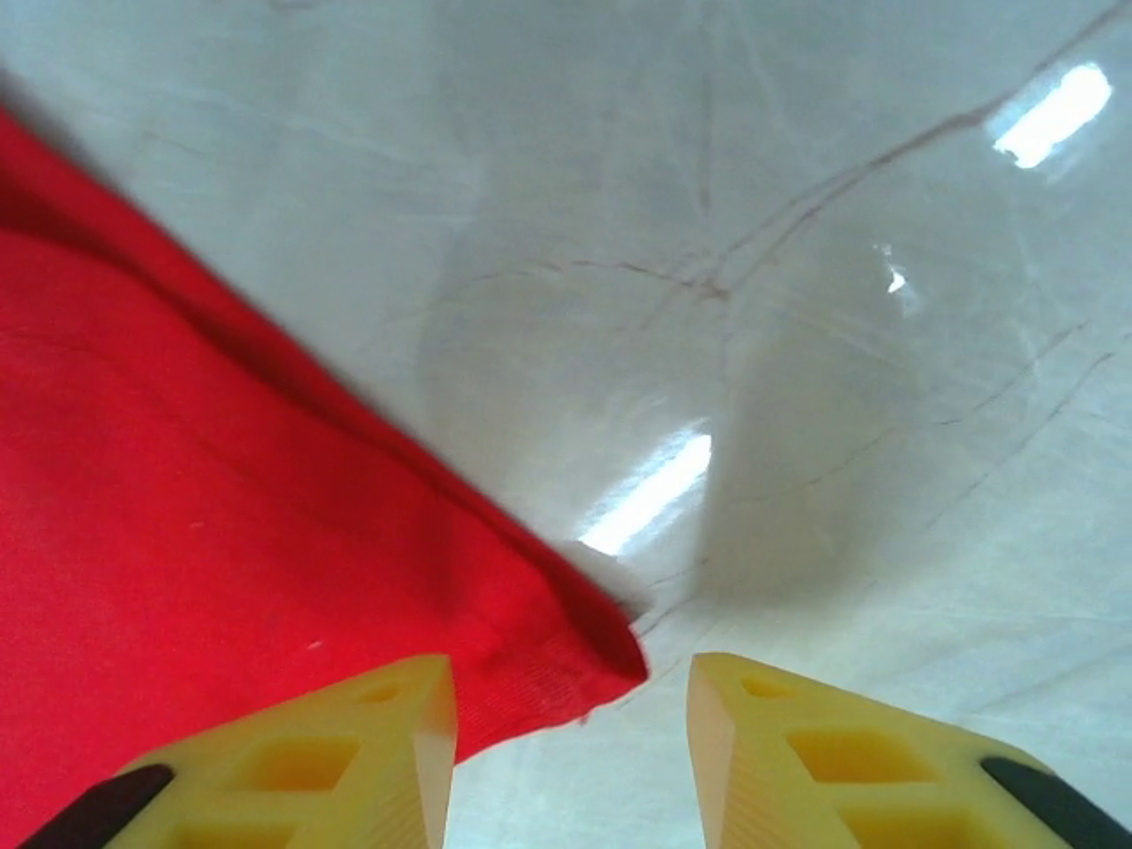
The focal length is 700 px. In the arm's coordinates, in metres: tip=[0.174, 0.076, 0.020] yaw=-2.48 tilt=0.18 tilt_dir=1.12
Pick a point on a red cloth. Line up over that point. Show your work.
Red cloth: at (225, 540)
Spot straight below the gripper: (580, 623)
Offset right in the image ≈ -0.054 m
Offset up in the image ≈ 0.010 m
Image right, in the arm's axes = (cos(yaw), sin(yaw)) = (cos(-2.48), sin(-2.48)) = (-0.789, -0.614)
Image up, in the arm's axes = (-sin(yaw), cos(yaw)) = (0.614, -0.789)
Move = offset right × image right + offset up × image up = -0.054 × (-0.789, -0.614) + 0.010 × (0.614, -0.789) = (0.049, 0.025) m
Target = tip + move = (0.174, 0.076) + (0.049, 0.025) = (0.223, 0.101) m
Length of the move = √(0.049² + 0.025²) = 0.055 m
Lined up to begin with (within 0.02 m)? 0.055 ≥ 0.02, so no
